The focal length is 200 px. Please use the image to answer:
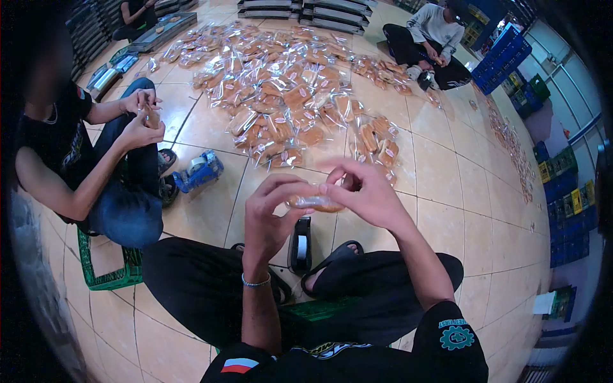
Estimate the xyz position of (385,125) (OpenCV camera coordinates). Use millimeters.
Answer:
(385, -331, 944)

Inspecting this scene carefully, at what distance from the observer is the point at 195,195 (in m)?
0.679

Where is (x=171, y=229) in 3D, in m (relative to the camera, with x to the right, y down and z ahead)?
(-0.568, 0.164, 0.629)

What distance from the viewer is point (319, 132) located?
2.785ft

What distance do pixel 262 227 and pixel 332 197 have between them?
4.04 inches

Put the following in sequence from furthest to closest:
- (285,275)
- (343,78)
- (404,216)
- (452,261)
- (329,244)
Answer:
(343,78) > (329,244) > (285,275) > (452,261) > (404,216)

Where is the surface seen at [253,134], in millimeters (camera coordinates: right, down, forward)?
(-248, -227, 777)

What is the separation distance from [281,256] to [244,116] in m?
0.596

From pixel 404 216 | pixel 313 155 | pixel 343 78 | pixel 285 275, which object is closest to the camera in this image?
pixel 404 216

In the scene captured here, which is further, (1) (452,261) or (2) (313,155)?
(2) (313,155)

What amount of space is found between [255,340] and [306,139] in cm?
75.0

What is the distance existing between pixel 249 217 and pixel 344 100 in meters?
0.838

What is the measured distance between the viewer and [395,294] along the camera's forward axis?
0.424 metres

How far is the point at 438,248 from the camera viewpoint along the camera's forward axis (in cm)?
81.0

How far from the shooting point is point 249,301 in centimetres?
27.2

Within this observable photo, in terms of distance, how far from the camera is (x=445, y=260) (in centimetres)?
41.2

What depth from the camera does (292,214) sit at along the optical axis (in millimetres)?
291

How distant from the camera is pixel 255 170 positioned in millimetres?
753

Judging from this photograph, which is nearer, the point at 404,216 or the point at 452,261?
the point at 404,216

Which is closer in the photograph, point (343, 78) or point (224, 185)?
point (224, 185)

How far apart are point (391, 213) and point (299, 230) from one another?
1.413 feet

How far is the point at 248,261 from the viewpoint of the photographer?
0.854ft

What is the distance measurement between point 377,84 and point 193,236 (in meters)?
1.302
